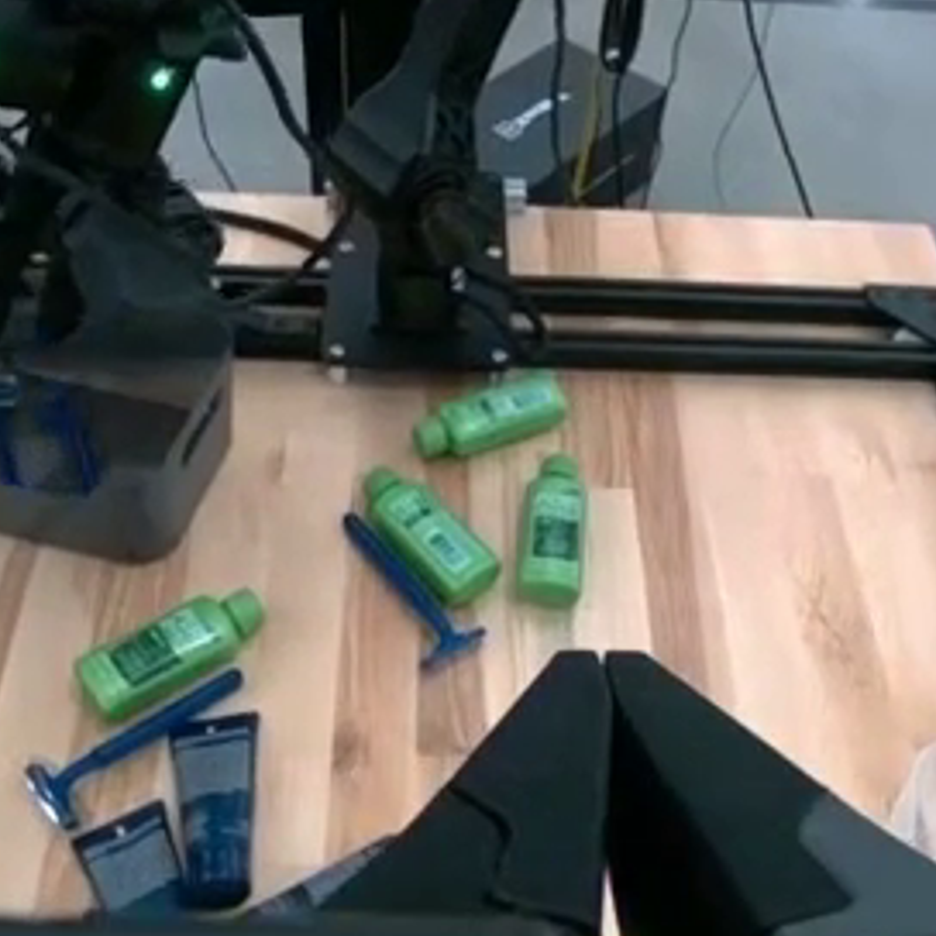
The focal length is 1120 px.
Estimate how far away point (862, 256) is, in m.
0.87
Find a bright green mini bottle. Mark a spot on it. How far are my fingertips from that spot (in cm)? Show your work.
Where the fingertips would meet: pixel (605, 692), depth ≈ 10.9 cm
Bright green mini bottle: pixel (514, 411), depth ≈ 71.3 cm
Forward = object depth - fingertip depth = 71.3 - 10.9 = 60.4 cm
Right of the fingertips ≈ 0.1 cm
Down from the fingertips ≈ -7.6 cm
Distance = sqrt(forward^2 + right^2 + down^2) = sqrt(60.4^2 + 0.1^2 + (-7.6)^2) = 60.9 cm
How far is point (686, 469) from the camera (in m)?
0.73
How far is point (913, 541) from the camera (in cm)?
70.0
